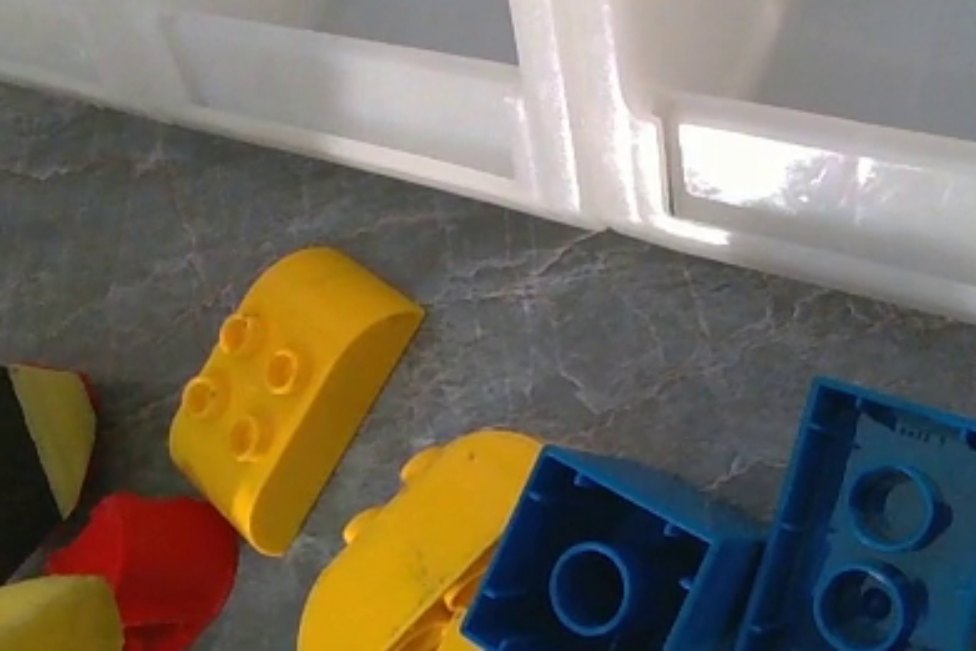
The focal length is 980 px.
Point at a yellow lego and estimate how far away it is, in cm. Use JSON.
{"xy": [313, 342], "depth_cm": 20.4}
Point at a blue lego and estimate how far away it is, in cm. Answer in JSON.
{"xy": [862, 614], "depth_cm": 14.9}
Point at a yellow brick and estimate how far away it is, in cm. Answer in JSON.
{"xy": [385, 597], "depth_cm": 16.7}
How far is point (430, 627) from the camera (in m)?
0.17
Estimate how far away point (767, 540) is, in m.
0.15
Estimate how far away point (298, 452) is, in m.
0.20
